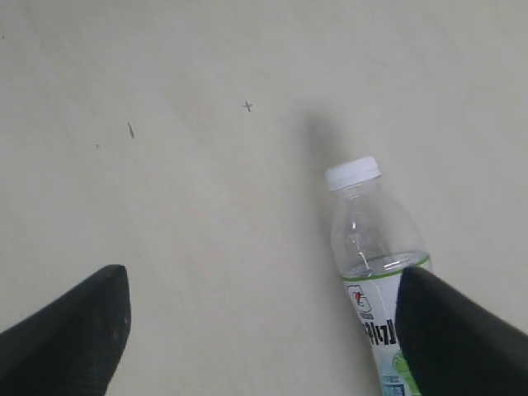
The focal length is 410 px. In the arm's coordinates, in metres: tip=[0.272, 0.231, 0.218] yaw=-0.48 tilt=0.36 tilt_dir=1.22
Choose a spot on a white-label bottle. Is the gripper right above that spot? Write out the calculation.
White-label bottle: pixel (376, 239)
Going straight down, the gripper lands at: (272, 219)
Gap right in the picture ≈ 0.078 m
Gap up in the picture ≈ -0.008 m
Picture right, in the arm's axes = (cos(yaw), sin(yaw)) = (cos(-0.48), sin(-0.48)) = (0.887, -0.462)
Picture up, in the arm's axes = (-sin(yaw), cos(yaw)) = (0.462, 0.887)
Move = gap right × picture right + gap up × picture up = 0.078 × (0.887, -0.462) + (-0.008) × (0.462, 0.887) = (0.065, -0.043) m
Goal = tip + move = (0.272, 0.231) + (0.065, -0.043) = (0.337, 0.188) m
Distance to move = √(0.065² + (-0.043)²) = 0.078 m
Lined up (within 0.02 m)? 0.078 ≥ 0.02, so no
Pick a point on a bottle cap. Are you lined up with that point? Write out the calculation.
Bottle cap: pixel (349, 173)
Going straight down, the gripper lands at: (272, 219)
Gap right in the picture ≈ 0.058 m
Gap up in the picture ≈ 0.042 m
Picture right, in the arm's axes = (cos(yaw), sin(yaw)) = (cos(-0.48), sin(-0.48)) = (0.887, -0.462)
Picture up, in the arm's axes = (-sin(yaw), cos(yaw)) = (0.462, 0.887)
Move = gap right × picture right + gap up × picture up = 0.058 × (0.887, -0.462) + 0.042 × (0.462, 0.887) = (0.071, 0.010) m
Goal = tip + move = (0.272, 0.231) + (0.071, 0.010) = (0.343, 0.241) m
Distance to move = √(0.071² + 0.010²) = 0.072 m
Lined up (within 0.02 m)? 0.072 ≥ 0.02, so no
